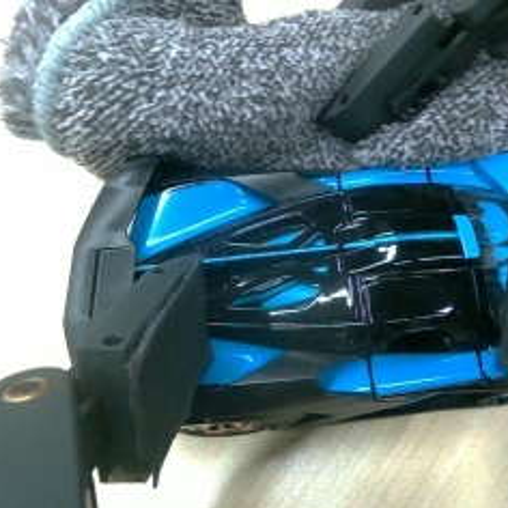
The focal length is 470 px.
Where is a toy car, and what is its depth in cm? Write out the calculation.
Position in the image: (356, 259)
Edge pixels: (393, 169), (420, 409)
Span in pixels = √((420 − 393)² + (409 − 169)²) = 242 px
True span ≈ 6.2 cm
Depth = focal length × true span ÷ span in pixels = 470 × 6.2 ÷ 242 = 12.0 cm
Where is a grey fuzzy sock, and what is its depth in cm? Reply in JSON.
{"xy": [156, 78], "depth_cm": 11.5}
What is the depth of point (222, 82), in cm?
11.7
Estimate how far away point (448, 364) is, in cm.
10.4
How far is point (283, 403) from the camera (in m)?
0.10
